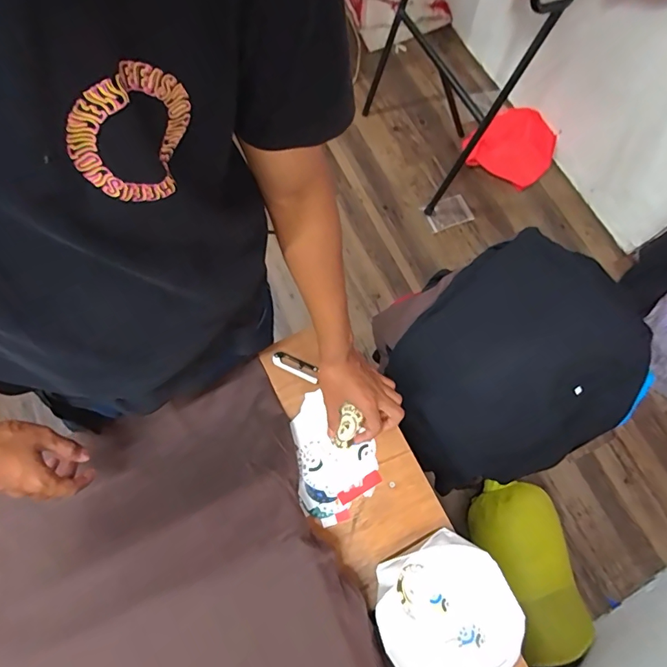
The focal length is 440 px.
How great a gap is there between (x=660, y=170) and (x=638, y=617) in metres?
1.65

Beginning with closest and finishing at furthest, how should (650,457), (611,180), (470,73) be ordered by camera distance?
(650,457) → (611,180) → (470,73)

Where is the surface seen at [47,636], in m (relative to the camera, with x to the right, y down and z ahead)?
(-0.340, 0.360, 0.531)

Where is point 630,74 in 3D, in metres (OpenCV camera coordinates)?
(1.008, -0.879, 1.496)

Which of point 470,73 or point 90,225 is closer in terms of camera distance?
point 90,225

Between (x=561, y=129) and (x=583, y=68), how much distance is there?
225 millimetres

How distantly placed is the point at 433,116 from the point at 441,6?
0.55m

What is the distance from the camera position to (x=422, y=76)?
1988 millimetres

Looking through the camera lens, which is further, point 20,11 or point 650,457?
point 650,457

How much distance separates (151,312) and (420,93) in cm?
201.5

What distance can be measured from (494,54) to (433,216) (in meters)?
0.81

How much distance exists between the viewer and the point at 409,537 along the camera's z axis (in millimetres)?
639

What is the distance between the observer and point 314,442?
67.4cm

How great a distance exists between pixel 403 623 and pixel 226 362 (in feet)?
1.36

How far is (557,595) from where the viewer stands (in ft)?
3.81

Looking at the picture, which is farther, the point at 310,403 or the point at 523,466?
the point at 523,466

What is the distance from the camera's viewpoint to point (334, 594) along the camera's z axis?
1.754 feet

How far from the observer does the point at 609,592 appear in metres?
1.37

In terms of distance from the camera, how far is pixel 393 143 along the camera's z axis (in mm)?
1881

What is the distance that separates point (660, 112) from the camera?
1.48 meters

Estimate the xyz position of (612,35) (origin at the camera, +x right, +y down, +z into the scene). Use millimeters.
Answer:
(934, -997, 1475)

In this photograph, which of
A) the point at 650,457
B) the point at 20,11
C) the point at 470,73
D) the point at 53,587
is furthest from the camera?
the point at 470,73

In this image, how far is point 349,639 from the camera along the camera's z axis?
51.7 cm
